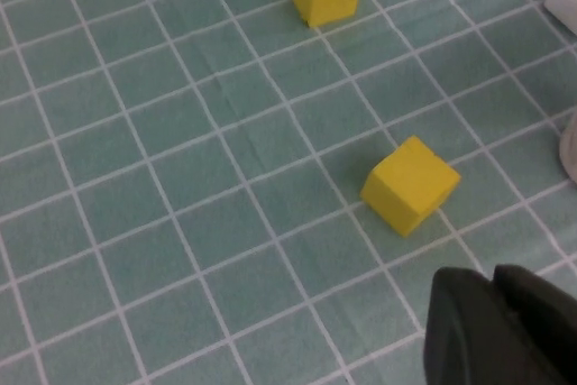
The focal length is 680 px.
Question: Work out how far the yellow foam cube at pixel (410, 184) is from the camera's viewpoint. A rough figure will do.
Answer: about 38 centimeters

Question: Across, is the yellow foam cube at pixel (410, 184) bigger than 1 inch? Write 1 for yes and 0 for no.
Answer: 1

